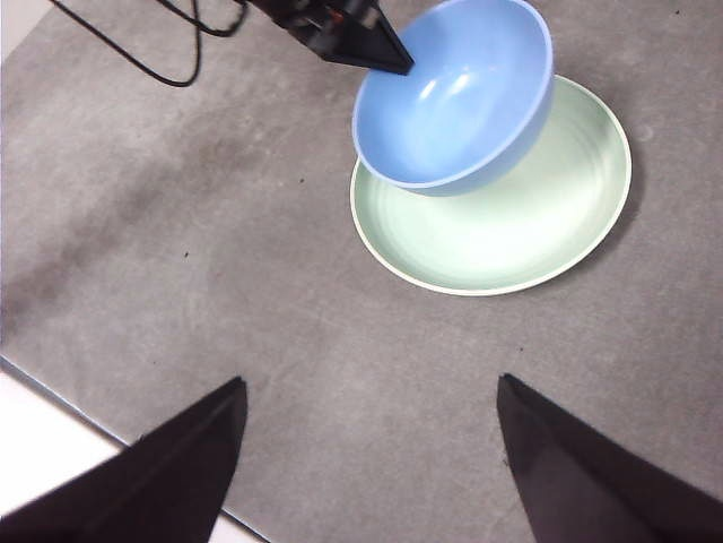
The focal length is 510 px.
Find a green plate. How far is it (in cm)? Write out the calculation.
Position in the image: (508, 216)
Endpoints: (371, 252), (628, 147)
Span in the image = sqrt((628 - 371)**2 + (252 - 147)**2) = 278 px
True span ~ 19.0 cm
Depth = focal length * true span / span in the image = 510 * 19.0 / 278 = 34.9 cm
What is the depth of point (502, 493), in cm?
30.2
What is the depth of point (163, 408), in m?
0.393
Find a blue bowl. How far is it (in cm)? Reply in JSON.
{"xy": [458, 95], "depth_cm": 38.7}
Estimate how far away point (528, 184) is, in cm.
38.6
